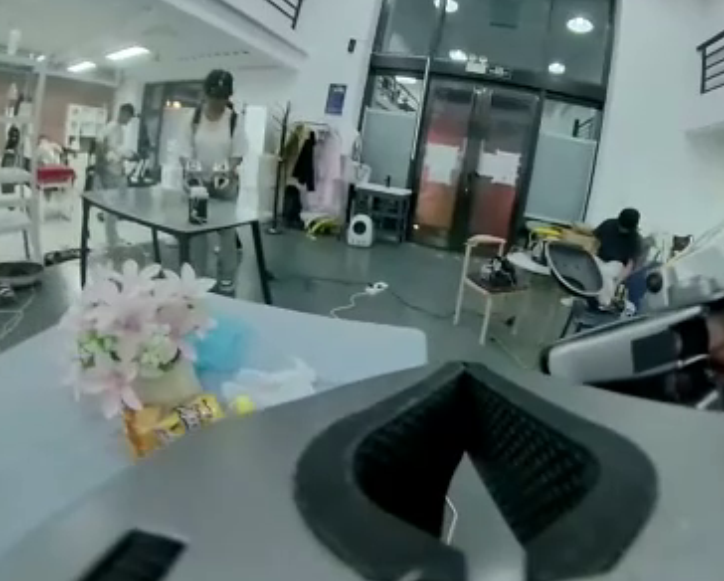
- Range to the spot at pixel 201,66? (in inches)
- 180.9 in
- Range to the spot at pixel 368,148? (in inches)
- 164.3 in
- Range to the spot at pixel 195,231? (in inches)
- 52.7 in
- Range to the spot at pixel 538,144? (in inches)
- 126.9 in
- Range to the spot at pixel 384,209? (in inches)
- 168.5 in
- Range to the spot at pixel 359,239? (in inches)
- 154.3 in
